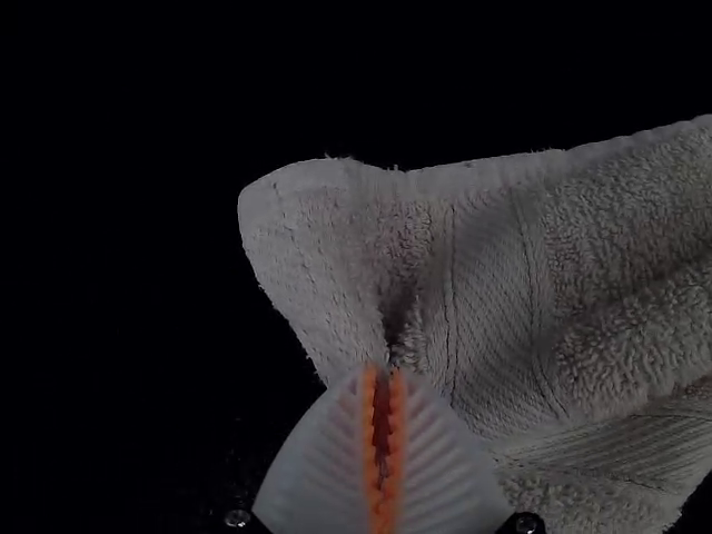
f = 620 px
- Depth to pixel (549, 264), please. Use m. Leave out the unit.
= 0.147
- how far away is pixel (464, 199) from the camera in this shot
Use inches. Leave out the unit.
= 6.0
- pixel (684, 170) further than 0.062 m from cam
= Yes
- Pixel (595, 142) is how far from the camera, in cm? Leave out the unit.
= 15.4
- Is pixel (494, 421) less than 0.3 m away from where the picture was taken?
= Yes
